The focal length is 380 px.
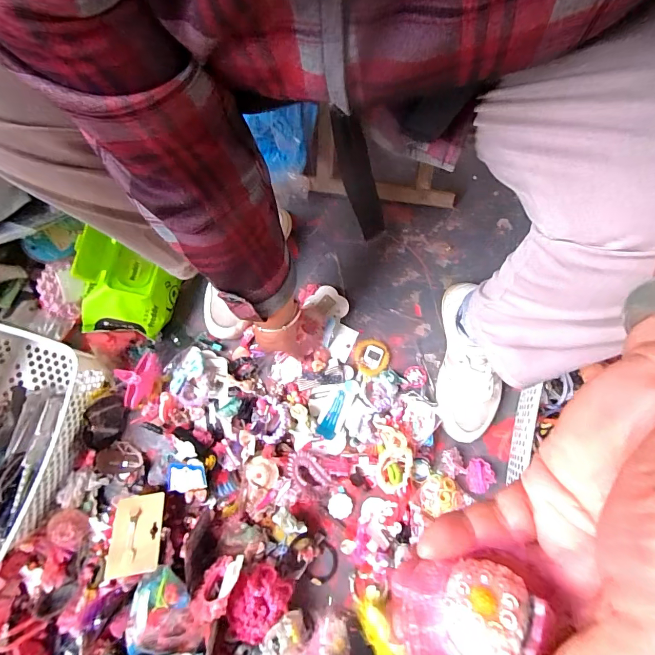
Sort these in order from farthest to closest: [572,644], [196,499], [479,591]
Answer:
[196,499] → [479,591] → [572,644]

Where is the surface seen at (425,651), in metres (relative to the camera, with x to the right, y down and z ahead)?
(0.031, 0.099, 0.121)

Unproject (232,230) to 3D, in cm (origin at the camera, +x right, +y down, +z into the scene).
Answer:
(-8.1, -8.5, 33.0)

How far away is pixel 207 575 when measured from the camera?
54.0 cm

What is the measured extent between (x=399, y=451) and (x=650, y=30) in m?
0.492

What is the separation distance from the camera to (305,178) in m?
0.657

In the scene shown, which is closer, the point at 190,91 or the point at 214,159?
the point at 190,91

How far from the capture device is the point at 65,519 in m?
0.576

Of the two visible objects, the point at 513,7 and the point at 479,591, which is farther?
the point at 513,7

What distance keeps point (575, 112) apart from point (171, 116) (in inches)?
9.70

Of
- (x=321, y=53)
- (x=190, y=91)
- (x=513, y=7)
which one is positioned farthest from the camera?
(x=190, y=91)

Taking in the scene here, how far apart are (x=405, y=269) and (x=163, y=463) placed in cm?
49.9

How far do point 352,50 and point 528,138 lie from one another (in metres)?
0.157

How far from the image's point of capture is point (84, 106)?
196mm

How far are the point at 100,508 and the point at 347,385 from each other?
16.32 inches

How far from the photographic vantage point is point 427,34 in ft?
0.530

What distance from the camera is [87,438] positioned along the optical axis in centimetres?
58.8

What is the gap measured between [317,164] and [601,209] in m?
0.509

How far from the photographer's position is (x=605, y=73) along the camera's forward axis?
8.19 inches

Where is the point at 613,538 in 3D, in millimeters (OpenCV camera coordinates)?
(71, 52, 93)

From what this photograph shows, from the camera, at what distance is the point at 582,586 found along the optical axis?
0.122 metres

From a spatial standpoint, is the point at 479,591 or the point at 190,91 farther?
the point at 190,91

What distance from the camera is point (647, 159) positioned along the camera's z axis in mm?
188
